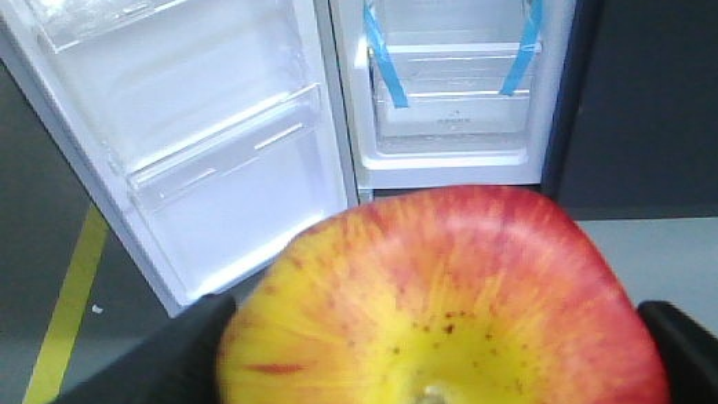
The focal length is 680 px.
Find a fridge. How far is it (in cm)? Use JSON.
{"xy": [250, 50], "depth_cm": 88.9}
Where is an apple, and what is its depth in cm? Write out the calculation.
Position in the image: (438, 363)
Endpoints: (218, 357), (659, 357)
Size in pixels = 659 - 218 = 441 px
Physical size ≈ 6.5 cm
Depth = focal length · physical size / size in pixels = 680 · 6.5 / 441 = 10.0 cm
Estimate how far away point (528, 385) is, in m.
0.097
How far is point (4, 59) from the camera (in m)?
0.702
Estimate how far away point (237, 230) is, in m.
1.117
